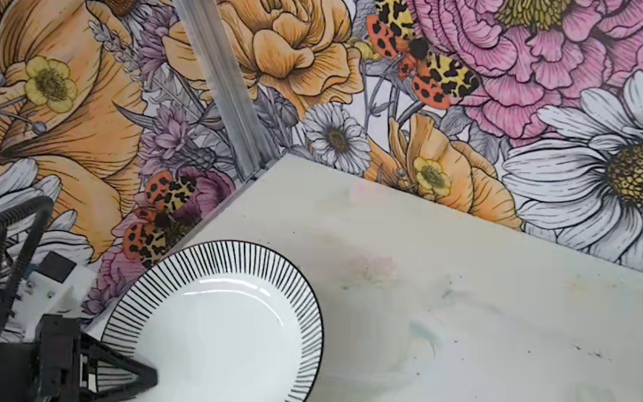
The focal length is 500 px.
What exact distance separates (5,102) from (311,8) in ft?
1.22

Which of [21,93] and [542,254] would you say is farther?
[21,93]

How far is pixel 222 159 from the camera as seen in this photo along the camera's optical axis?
0.90 meters

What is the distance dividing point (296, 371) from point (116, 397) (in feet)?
0.50

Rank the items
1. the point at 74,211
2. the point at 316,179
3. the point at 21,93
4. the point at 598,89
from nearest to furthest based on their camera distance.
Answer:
the point at 598,89 < the point at 21,93 < the point at 74,211 < the point at 316,179

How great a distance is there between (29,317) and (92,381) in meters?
0.08

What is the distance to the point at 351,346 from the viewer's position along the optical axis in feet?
1.88

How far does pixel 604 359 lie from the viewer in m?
0.47

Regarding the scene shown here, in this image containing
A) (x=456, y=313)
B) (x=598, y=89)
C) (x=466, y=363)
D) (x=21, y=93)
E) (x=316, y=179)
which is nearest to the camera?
(x=598, y=89)

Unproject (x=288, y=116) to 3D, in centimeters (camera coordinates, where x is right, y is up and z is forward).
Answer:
(-4.8, 12.4, 83.1)

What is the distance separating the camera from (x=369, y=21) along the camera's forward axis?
611 mm

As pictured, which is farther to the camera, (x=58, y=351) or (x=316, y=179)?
(x=316, y=179)

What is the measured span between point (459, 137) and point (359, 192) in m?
0.20

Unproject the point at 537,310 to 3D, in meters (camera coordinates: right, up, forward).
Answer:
(0.249, -0.119, 0.537)

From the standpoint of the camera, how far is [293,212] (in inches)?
30.40

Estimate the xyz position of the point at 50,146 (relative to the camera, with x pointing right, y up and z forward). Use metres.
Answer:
(-0.335, 0.060, 0.686)

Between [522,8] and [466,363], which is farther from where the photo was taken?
[466,363]

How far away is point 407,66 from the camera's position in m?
0.61

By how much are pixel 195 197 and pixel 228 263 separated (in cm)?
36.0

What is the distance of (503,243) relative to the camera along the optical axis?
622mm

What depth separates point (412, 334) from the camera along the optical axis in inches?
22.06

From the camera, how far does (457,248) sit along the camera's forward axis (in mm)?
637

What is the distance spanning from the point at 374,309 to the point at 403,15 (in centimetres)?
32.4
